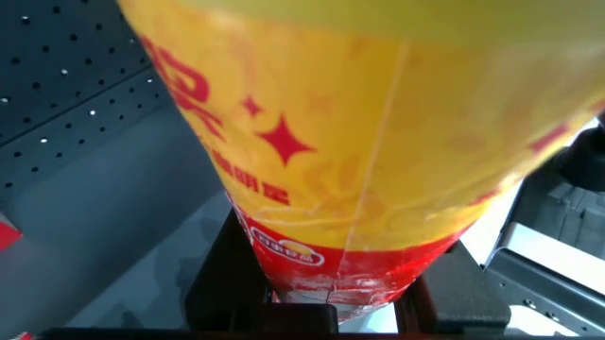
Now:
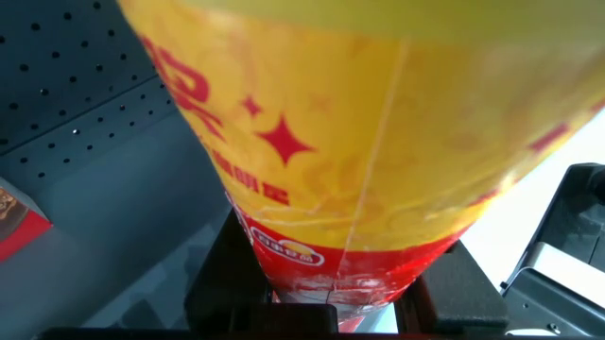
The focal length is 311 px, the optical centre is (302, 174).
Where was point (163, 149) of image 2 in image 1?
[136, 153]
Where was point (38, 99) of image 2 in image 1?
[0, 106]
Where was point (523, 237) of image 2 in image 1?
[498, 220]
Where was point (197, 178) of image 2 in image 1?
[172, 179]
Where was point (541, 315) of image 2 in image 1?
[517, 292]
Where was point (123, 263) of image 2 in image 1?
[99, 268]
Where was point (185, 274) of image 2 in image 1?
[163, 274]
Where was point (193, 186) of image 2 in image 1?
[168, 187]
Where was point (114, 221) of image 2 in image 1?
[88, 226]
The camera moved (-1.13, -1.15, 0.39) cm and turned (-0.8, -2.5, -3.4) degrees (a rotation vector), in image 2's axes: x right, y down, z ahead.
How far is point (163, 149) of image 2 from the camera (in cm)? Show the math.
Same point in image 1: (136, 153)
Lens distortion: small
Without the rotation = (136, 153) rotated by (0.8, 2.5, 3.4) degrees = (154, 140)
Parallax in x = 154 - 163 = -9 px, too small to triangulate
Estimated depth: about 34.6 cm
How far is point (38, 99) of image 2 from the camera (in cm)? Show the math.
Same point in image 1: (0, 106)
Lens distortion: small
Without the rotation = (0, 106) rotated by (0.8, 2.5, 3.4) degrees = (29, 87)
Parallax in y = 87 - 99 = -12 px
Pixels from centre = 87 - 174 = -87 px
Depth = (focal length * move down - pixels from centre * move ahead) / parallax = (311 * (-1.15) - (-87) * 0.39) / (-12) = (-357.65 - (-33.93)) / (-12) = -323.72 / (-12) = 27.0 cm
